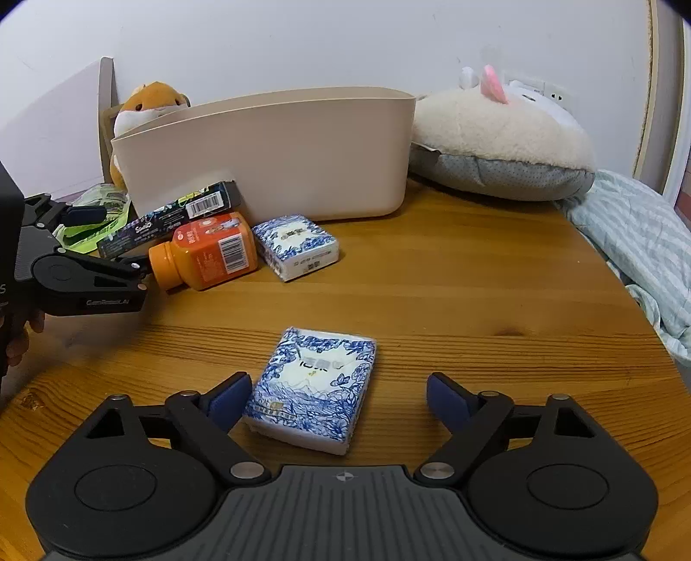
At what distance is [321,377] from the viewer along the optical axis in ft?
0.49

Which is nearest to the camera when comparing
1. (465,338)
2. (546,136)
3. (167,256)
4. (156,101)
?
(465,338)

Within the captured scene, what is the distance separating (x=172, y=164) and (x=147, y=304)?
120mm

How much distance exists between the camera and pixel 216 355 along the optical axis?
0.18m

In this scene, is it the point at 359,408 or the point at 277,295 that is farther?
the point at 277,295

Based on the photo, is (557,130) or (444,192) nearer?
(557,130)

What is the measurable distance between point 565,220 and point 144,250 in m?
0.48

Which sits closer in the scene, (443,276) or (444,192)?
(443,276)

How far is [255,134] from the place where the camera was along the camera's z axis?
224 millimetres

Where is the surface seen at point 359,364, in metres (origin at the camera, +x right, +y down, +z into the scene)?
(0.007, 0.030, 0.155)

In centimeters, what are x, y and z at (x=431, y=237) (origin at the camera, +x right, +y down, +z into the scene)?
(7.9, -5.8, 28.1)

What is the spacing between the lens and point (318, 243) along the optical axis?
23.4 centimetres

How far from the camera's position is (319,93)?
1.211ft

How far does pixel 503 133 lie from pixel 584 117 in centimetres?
44.2

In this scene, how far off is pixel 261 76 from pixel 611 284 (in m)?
0.61

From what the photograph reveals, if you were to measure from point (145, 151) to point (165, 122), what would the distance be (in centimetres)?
16.8

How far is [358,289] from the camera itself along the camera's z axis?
226mm

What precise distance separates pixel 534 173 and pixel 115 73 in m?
0.80

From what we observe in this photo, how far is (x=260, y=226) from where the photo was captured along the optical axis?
25.7 centimetres

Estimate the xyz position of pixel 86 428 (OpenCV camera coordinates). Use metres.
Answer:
(-0.069, 0.034, 0.061)

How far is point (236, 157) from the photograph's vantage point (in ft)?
0.77

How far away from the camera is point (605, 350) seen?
0.560 ft

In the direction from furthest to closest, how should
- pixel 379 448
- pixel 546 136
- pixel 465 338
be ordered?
pixel 546 136
pixel 465 338
pixel 379 448
